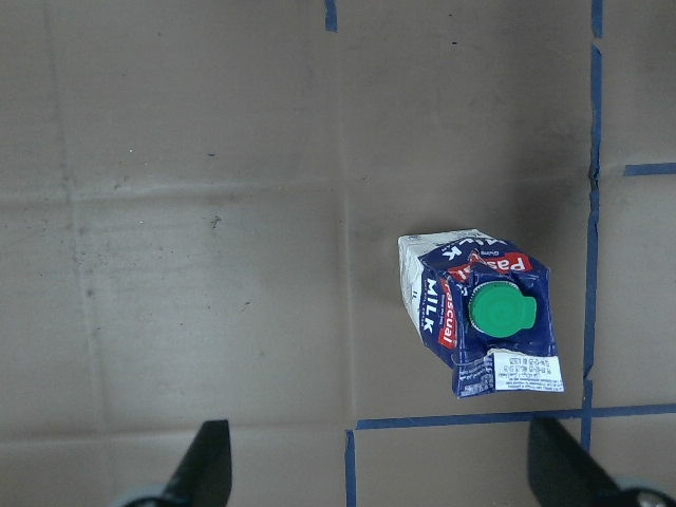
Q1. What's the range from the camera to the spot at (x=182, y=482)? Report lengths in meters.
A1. about 0.113 meters

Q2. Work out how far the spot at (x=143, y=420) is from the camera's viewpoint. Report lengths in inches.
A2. about 19.0 inches

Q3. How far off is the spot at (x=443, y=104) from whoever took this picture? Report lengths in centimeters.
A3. about 44.2 centimeters

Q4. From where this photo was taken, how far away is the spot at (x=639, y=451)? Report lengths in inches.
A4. about 19.5 inches

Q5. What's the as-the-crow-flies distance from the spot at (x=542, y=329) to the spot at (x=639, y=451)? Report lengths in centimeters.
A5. about 32.7 centimeters

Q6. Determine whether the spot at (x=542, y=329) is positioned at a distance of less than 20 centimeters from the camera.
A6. no

